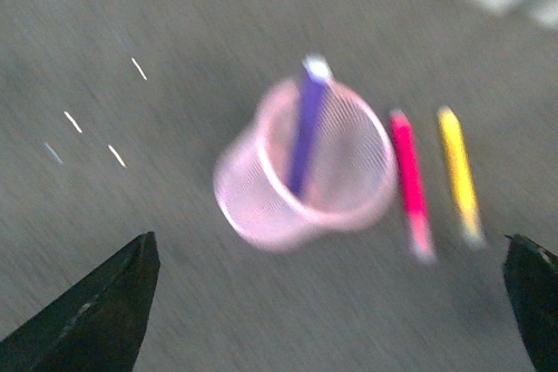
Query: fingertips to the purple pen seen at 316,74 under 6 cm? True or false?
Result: false
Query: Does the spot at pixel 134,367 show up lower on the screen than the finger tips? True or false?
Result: true
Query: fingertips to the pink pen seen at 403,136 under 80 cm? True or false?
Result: true
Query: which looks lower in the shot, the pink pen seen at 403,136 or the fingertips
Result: the fingertips
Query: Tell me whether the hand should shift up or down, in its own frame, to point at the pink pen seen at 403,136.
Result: down
